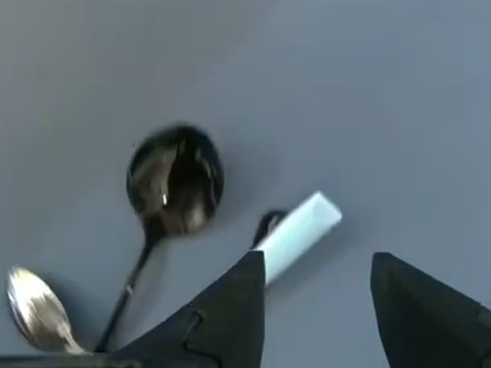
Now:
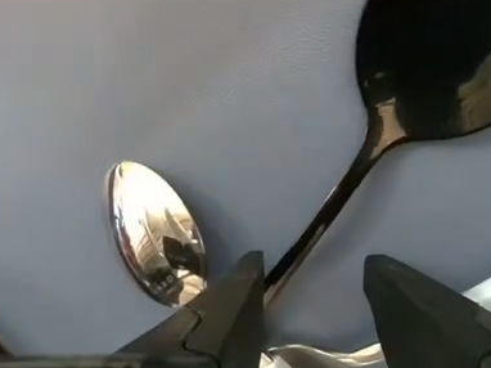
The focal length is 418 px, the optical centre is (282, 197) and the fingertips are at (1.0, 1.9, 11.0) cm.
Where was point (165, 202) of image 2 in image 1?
[42, 289]
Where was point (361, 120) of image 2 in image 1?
[142, 230]
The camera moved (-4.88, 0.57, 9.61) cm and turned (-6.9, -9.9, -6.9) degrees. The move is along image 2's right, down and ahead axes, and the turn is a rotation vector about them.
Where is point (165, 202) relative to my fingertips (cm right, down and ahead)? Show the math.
Match in image 1: (42, 289)
Lens distortion: small, but there's too little parallax to triangulate reliably
Depth ≈ 11.7 cm
Right of the camera = (x - centre x) × depth / focal length = (165 - 282) × 11.7 / 418 = -3.3 cm
Down from the camera = (y - centre y) × depth / focal length = (202 - 197) × 11.7 / 418 = 0.1 cm
From the fingertips = (right, down, depth) - fingertips = (-3.3, 0.1, 11.7) - (1.0, 1.9, 11.0) = (-4.3, -1.8, 0.7) cm
Between the fingers? maybe
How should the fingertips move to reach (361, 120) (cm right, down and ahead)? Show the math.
Match in image 1: (142, 230)
Lens distortion: small
Corrected for the turn = (142, 230) rotated by (6.9, 9.9, 6.9) degrees = (219, 167)
Disparity in x = 219 - 361 = -142 px
Pixels from centre = 219 - 282 = -63 px
Depth = (focal length × move right - pixels from centre × move ahead) / disparity = (418 × (-4.88) - (-63) × 9.61) / (-142) = (-2039.84 - (-605.43)) / (-142) = -1434.41 / (-142) = 10.1 cm
Right of the camera = (x - centre x) × depth / focal length = (361 - 282) × 10.1 / 418 = 1.9 cm
Down from the camera = (y - centre y) × depth / focal length = (120 - 197) × 10.1 / 418 = -1.9 cm
From the fingertips = (right, down, depth) - fingertips = (1.9, -1.9, 10.1) - (1.0, 1.9, 11.0) = (0.9, -3.8, -0.9) cm
Between the fingers? no
